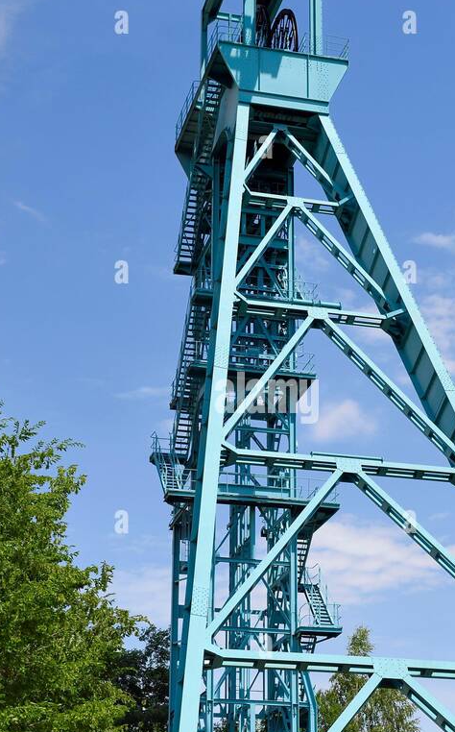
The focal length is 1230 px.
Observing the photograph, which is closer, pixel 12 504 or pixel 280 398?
pixel 12 504

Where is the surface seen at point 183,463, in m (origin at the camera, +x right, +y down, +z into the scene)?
(-1.08, 2.42, 30.36)

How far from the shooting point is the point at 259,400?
28356 millimetres

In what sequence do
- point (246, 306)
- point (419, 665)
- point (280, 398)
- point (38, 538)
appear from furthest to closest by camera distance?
point (280, 398) > point (246, 306) > point (419, 665) > point (38, 538)

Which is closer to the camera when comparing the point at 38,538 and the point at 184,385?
the point at 38,538

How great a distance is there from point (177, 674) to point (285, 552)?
14.5ft

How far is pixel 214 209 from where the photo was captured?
28.9 metres

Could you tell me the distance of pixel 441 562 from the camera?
72.6 ft

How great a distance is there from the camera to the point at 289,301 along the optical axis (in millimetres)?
24382

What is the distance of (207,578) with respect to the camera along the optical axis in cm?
1998

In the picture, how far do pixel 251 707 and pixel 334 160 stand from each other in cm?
1296

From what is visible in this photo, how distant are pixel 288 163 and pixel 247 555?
9.65 metres

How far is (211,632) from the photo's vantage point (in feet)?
64.5

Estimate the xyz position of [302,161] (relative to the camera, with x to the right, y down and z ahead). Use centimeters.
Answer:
(162, -436, 2658)

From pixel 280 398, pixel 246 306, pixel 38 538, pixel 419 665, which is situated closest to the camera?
pixel 38 538

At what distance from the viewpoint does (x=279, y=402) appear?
28.5 m

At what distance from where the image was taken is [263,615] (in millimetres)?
29432

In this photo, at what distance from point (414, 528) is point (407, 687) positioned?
10.5ft

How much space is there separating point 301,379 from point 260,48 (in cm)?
753

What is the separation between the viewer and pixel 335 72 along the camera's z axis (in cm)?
2697

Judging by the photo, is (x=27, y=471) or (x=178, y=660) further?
(x=178, y=660)

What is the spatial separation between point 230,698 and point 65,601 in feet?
51.8

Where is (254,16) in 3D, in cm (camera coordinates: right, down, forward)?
(62, -776, 2786)
